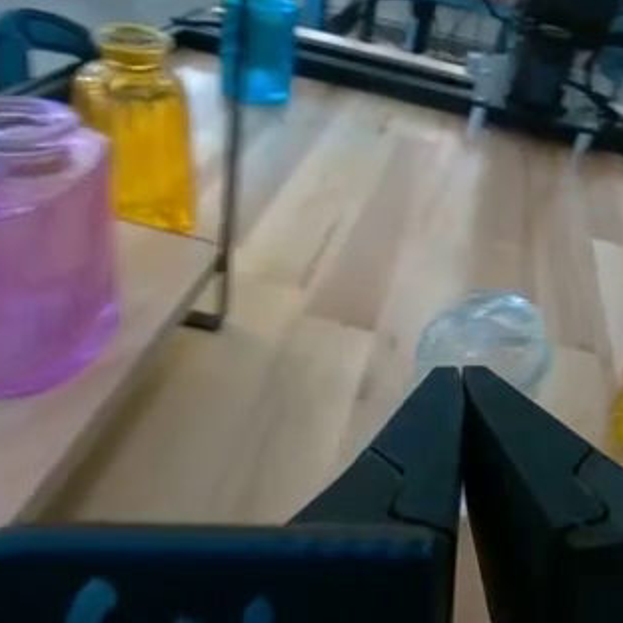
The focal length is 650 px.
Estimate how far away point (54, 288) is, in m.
0.201
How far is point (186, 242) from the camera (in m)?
0.294
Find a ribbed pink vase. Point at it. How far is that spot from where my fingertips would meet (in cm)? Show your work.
Where the fingertips would meet: at (467, 398), depth ≈ 11.0 cm
Ribbed pink vase: at (14, 188), depth ≈ 17.8 cm
Ahead = object depth - fingertip depth = 17.8 - 11.0 = 6.8 cm
Right of the fingertips ≈ -11.9 cm
Down from the fingertips ≈ -4.6 cm
Total distance = sqrt(ahead^2 + right^2 + down^2) = sqrt(6.8^2 + (-11.9)^2 + (-4.6)^2) = 14.5 cm
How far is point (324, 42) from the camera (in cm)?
71.8
